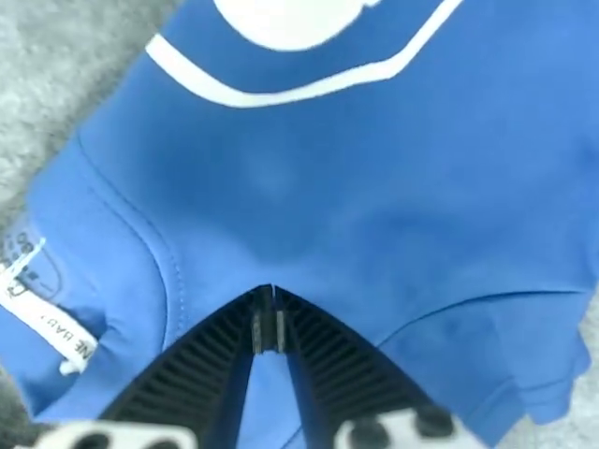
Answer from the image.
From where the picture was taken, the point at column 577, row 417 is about 19.4 centimetres away.
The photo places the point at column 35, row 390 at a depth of 12.6 centimetres.
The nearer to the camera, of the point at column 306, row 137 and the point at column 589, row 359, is the point at column 306, row 137.
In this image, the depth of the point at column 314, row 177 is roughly 12.0 centimetres.
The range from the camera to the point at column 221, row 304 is 13.0 centimetres.
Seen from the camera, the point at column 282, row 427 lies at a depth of 16.1 centimetres.
